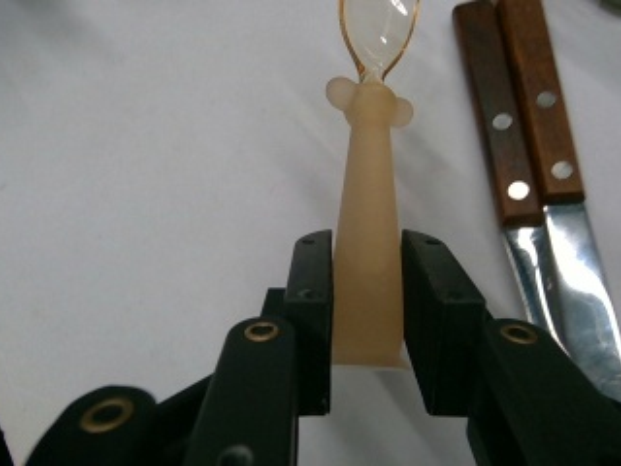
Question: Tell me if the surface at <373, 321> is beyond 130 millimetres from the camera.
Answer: No.

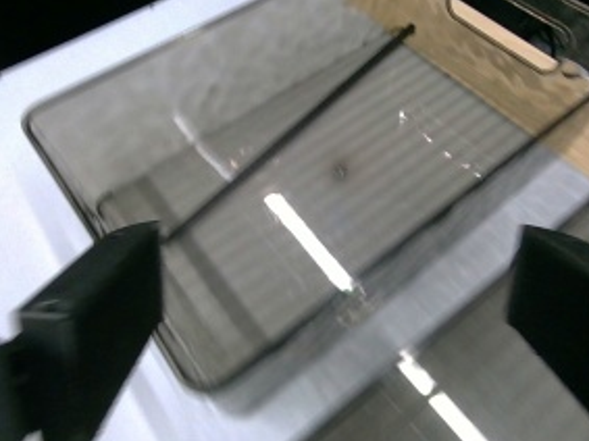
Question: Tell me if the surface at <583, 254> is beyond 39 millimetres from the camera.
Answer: Yes.

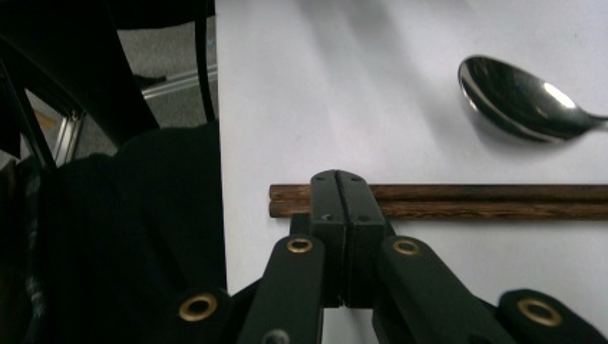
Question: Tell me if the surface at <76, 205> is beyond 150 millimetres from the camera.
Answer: Yes.

